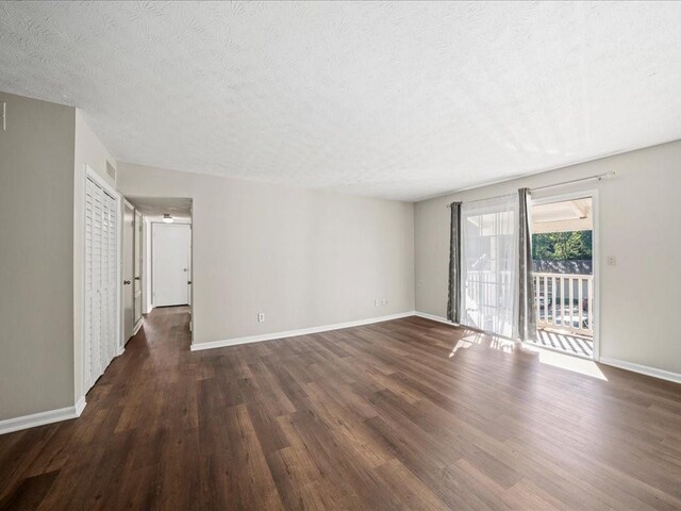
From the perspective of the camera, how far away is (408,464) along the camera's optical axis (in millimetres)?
1630

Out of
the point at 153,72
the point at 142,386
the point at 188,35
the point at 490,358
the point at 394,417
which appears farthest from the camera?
the point at 490,358

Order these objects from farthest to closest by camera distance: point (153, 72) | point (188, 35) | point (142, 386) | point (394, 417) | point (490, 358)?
point (490, 358), point (142, 386), point (394, 417), point (153, 72), point (188, 35)

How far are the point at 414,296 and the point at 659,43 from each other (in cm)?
483

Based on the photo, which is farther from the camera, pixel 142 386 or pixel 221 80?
pixel 142 386

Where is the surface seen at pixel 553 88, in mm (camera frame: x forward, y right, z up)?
(1854, 1478, 1154)

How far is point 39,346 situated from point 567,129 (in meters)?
4.74

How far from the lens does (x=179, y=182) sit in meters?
3.63

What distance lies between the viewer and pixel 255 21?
1336 mm

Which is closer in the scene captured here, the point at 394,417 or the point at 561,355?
the point at 394,417

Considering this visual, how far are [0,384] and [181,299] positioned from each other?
213 inches

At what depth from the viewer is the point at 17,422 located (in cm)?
194

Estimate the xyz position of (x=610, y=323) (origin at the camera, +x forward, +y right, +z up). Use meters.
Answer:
(3.14, 3.16, -0.79)

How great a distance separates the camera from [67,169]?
2092mm

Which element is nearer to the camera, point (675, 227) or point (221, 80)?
point (221, 80)

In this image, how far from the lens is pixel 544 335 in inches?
168

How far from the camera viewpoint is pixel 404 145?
2.84 metres

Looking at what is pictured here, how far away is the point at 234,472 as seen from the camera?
158 cm

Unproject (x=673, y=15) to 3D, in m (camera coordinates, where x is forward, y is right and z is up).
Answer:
(1.29, 1.60, 1.15)

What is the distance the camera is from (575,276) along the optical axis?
167 inches

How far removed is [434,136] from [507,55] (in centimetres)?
108

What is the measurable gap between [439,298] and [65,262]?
206 inches

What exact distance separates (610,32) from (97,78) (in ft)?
9.96
